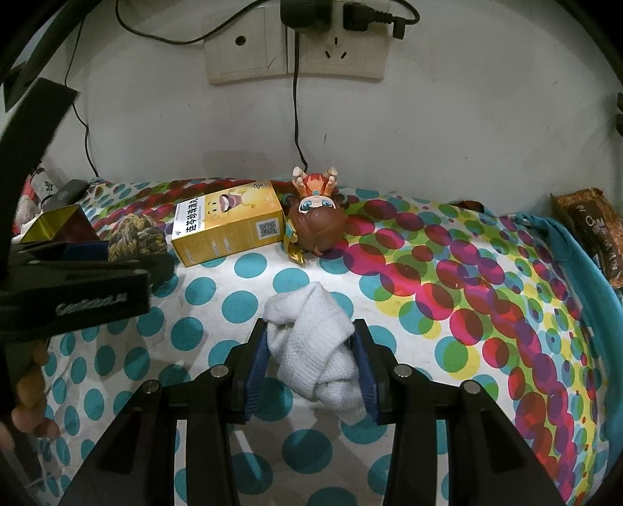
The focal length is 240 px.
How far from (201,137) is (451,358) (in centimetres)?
31.3

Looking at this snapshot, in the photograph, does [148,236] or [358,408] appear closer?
[358,408]

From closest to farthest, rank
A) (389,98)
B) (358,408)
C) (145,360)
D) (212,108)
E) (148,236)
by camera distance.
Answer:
(358,408) → (145,360) → (148,236) → (389,98) → (212,108)

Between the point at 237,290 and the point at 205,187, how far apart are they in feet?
0.53

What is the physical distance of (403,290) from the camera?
6.04 inches

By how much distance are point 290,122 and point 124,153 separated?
267 millimetres

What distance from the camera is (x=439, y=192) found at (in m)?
0.22

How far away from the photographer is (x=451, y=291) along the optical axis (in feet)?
0.49

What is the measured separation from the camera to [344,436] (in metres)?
0.10

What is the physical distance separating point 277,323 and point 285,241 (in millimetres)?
76

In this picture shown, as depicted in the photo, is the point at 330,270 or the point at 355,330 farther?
the point at 330,270

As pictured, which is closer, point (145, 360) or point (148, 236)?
point (145, 360)

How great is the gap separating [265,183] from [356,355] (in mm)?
156

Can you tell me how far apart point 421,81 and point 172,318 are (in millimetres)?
274

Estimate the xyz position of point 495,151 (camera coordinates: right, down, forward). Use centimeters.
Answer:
(18.9, -11.5, 17.1)

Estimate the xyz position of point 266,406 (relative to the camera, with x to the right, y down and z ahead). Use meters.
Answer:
(-0.023, 0.074, 0.107)

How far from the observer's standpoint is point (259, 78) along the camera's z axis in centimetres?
17.1

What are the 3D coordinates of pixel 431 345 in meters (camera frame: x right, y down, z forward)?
(0.073, 0.049, 0.126)

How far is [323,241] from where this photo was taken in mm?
158

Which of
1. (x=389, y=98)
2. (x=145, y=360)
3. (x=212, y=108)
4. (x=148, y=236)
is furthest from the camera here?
(x=212, y=108)

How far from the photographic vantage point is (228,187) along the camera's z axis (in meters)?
0.25

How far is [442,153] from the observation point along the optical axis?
0.19m

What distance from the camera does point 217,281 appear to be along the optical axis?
6.38 inches
